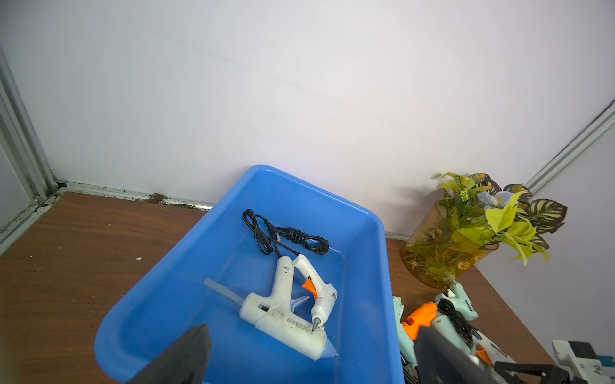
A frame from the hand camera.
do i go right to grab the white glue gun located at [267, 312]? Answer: no
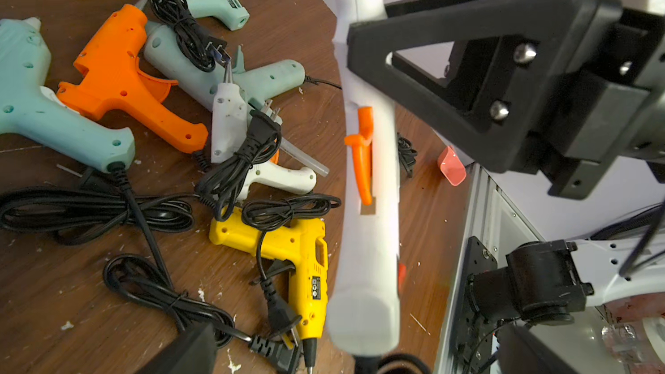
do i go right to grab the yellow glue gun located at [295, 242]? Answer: no
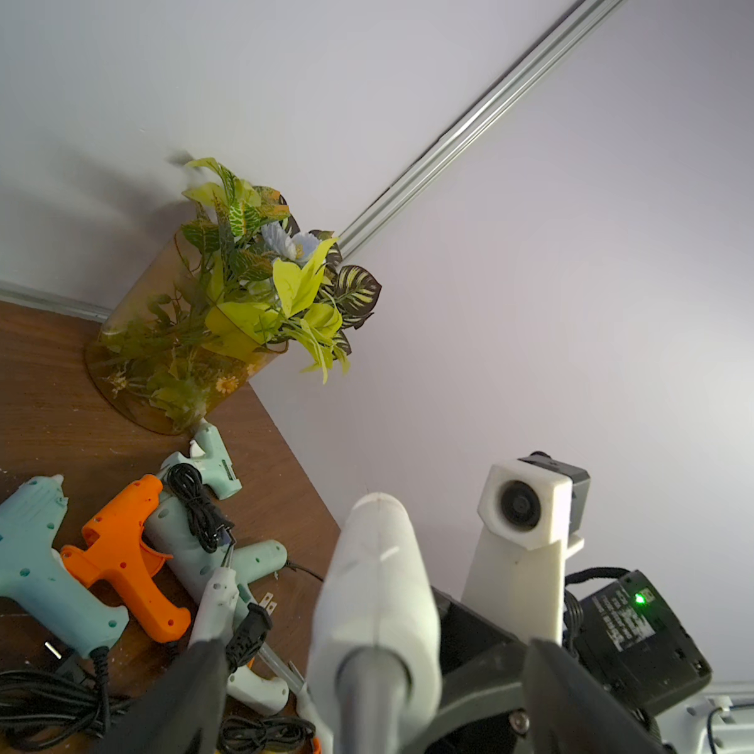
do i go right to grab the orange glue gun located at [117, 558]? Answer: no
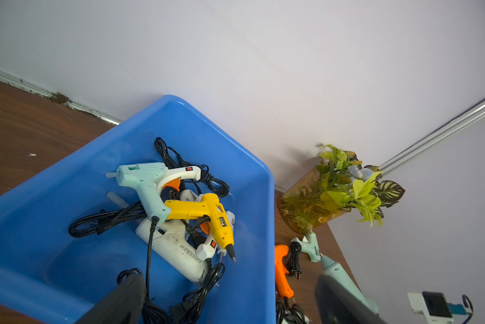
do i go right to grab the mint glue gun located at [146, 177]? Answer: no
